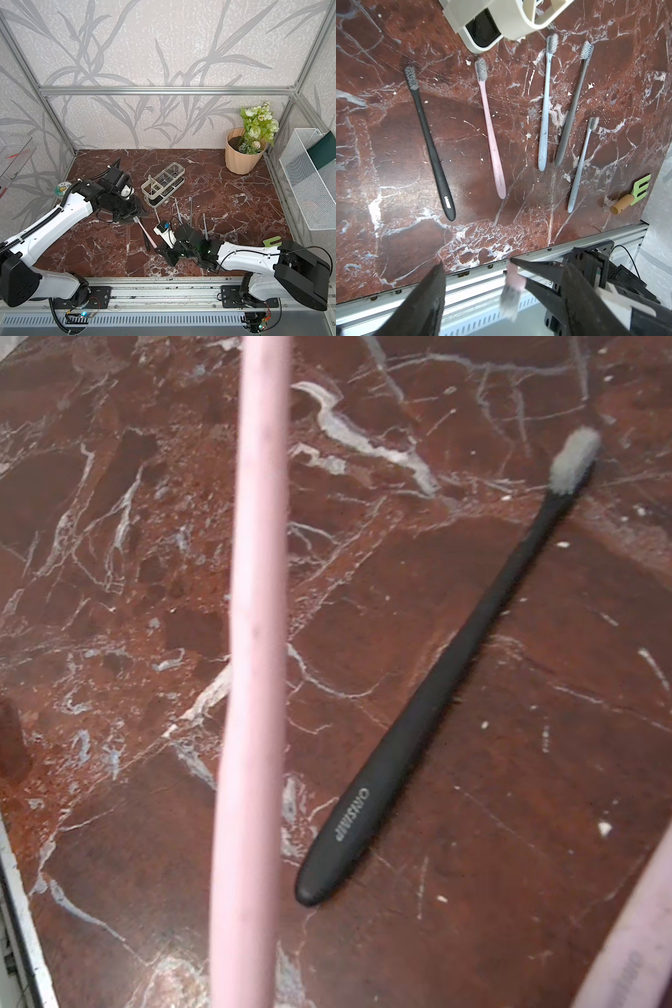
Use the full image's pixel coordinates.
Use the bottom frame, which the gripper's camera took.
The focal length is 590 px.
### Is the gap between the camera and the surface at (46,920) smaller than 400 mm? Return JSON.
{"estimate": true}

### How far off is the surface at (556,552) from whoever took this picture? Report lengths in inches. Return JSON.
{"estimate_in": 9.2}

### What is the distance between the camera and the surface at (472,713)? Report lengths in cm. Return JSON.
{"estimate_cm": 20.9}

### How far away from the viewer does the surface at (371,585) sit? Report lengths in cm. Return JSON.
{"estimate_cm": 24.6}

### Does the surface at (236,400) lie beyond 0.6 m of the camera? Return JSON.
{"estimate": false}

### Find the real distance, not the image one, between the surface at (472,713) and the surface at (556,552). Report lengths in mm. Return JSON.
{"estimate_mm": 66}

